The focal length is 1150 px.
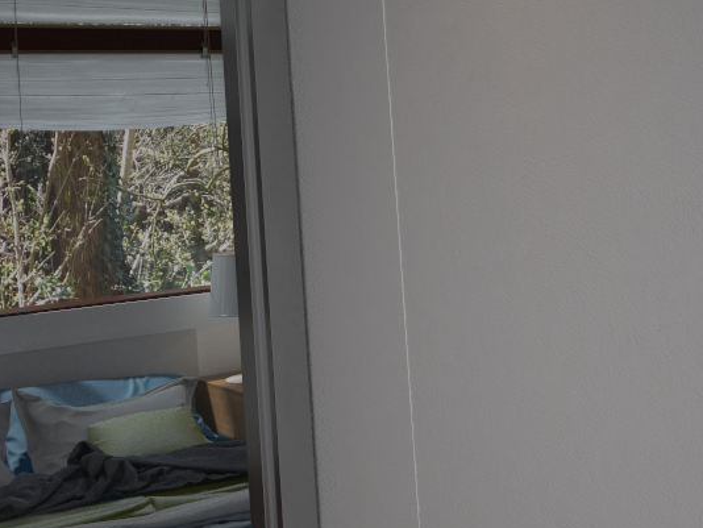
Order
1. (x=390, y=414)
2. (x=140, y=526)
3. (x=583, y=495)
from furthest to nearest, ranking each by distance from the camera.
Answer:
(x=140, y=526)
(x=390, y=414)
(x=583, y=495)

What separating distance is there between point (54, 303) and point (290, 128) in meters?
4.27

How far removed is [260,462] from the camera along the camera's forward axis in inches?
57.2

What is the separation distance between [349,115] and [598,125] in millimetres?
421

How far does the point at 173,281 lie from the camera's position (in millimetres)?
5746

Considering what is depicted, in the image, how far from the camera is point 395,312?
125 cm

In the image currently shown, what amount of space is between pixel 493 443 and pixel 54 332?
447 centimetres

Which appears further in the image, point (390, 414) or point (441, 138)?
point (390, 414)

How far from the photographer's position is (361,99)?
1.27 m

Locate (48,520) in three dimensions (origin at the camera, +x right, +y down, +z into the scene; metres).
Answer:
(-0.96, 0.80, 3.86)

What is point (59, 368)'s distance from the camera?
5319 mm

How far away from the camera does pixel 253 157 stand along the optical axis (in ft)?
4.64

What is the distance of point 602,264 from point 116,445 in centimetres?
393

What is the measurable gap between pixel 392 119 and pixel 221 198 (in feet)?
15.4

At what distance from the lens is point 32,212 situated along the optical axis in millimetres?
5404

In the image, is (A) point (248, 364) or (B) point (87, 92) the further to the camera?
(B) point (87, 92)

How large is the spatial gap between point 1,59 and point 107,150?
644 millimetres

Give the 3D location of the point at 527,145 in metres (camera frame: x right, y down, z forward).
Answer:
(0.16, -0.11, 1.02)

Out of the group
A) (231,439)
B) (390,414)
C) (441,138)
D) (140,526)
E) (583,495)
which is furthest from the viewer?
(231,439)

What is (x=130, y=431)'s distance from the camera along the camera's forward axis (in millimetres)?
4707

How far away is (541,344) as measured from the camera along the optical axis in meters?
1.03

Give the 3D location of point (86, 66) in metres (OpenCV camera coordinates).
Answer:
(-1.26, -0.94, 5.47)

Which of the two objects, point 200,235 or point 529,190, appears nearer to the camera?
point 529,190
